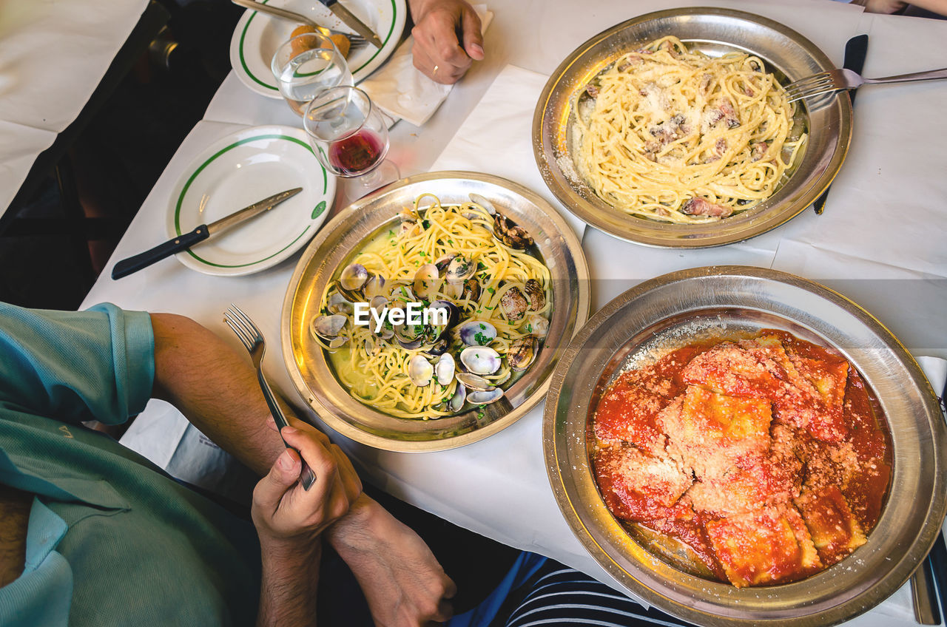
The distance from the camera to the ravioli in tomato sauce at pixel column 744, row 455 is 44.8 cm.
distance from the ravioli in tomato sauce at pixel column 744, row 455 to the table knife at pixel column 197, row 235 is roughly 52.1 cm
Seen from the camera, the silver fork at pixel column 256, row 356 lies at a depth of 56.9 cm.
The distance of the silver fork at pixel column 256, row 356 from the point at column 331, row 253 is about 12.0 cm.
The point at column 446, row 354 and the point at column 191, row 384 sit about 23.8 cm from each other.
